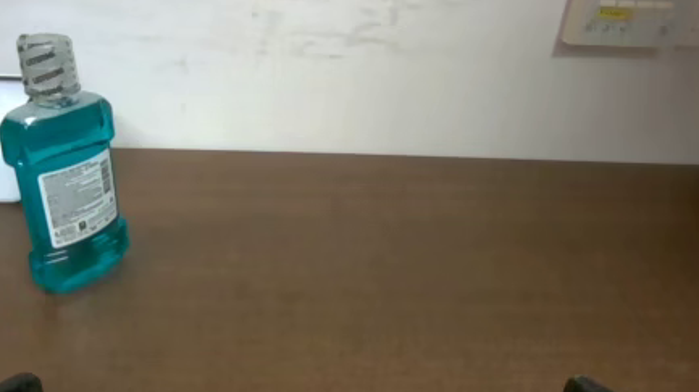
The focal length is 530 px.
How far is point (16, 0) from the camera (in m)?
0.54
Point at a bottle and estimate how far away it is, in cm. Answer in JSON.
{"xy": [57, 131], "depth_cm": 33.4}
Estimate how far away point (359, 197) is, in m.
0.54
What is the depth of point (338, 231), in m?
0.48
